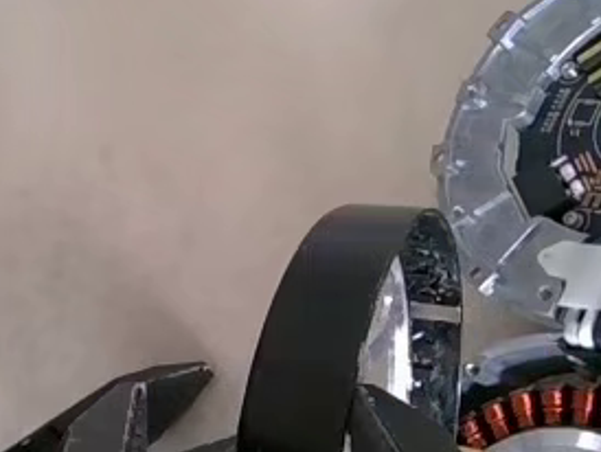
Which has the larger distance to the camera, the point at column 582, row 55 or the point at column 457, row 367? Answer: The point at column 582, row 55, by depth.
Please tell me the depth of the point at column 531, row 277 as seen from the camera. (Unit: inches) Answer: Roughly 7.2 inches from the viewpoint.
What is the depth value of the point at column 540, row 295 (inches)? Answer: That's 7.0 inches.
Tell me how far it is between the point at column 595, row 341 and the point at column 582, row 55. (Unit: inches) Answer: Estimated: 2.6 inches.
